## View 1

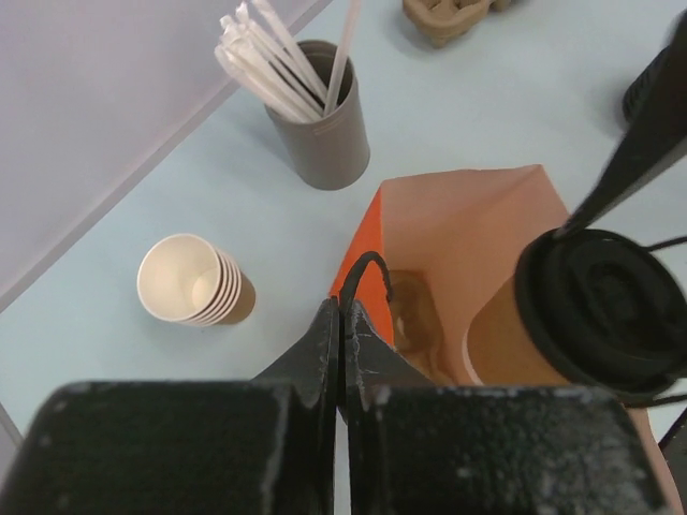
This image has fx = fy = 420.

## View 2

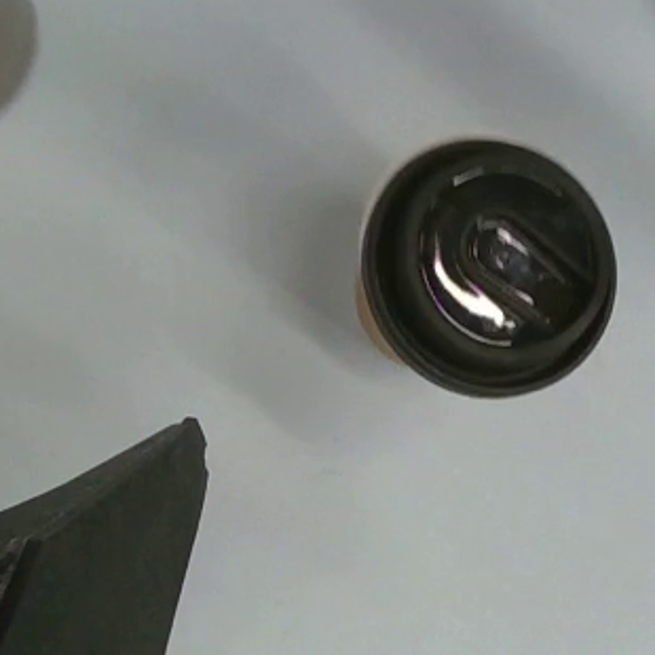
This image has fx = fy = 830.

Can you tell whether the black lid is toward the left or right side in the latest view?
right
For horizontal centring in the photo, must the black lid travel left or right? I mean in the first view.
left
